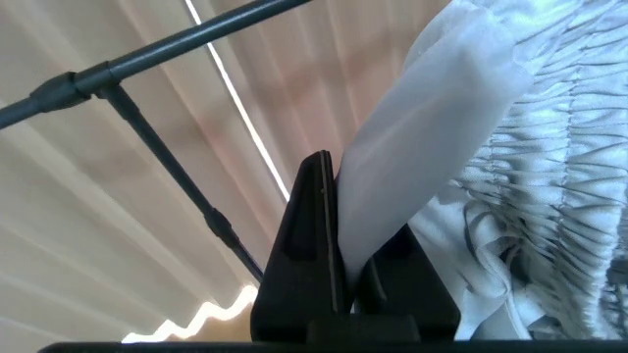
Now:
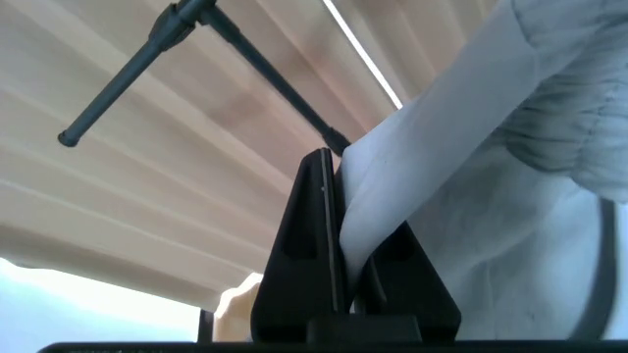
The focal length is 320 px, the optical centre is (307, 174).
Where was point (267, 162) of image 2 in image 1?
[140, 222]
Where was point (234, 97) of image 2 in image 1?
[115, 152]
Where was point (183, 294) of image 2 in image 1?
out of view
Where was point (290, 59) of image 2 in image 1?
[186, 128]
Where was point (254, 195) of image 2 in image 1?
[117, 256]
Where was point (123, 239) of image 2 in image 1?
out of view
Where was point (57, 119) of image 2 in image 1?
out of view
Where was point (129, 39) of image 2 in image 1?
out of view
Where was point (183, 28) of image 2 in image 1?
[76, 98]
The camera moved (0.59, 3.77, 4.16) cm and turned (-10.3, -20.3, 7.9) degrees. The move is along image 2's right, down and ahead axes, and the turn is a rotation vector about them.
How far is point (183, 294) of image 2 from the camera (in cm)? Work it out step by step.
In image 1: out of view, so can't triangulate
Estimated depth ≈ 146.9 cm
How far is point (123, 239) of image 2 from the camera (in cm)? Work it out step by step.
In image 1: out of view, so can't triangulate
Estimated depth ≈ 107.9 cm
